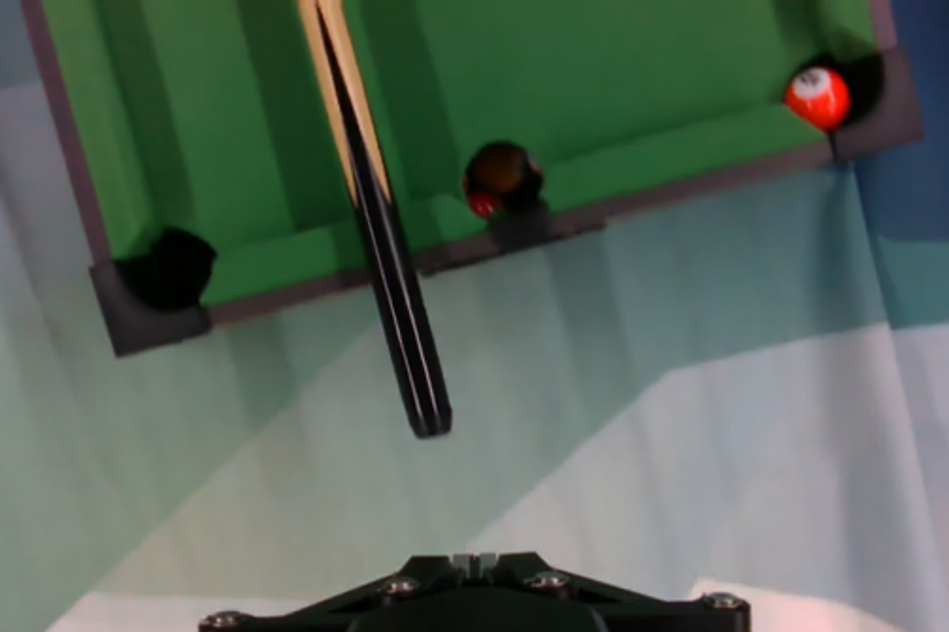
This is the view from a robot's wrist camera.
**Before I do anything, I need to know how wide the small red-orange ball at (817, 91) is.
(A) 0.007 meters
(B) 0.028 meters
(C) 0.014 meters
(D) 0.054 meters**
(B)

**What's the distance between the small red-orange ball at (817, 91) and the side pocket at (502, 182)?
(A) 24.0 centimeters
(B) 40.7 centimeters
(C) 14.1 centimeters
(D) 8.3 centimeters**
(C)

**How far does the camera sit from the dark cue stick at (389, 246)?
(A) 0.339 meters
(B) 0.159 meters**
(A)

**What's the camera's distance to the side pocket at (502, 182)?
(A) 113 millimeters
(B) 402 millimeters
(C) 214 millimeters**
(B)

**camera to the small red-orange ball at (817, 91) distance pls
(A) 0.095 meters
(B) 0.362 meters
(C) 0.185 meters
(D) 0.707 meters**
(B)

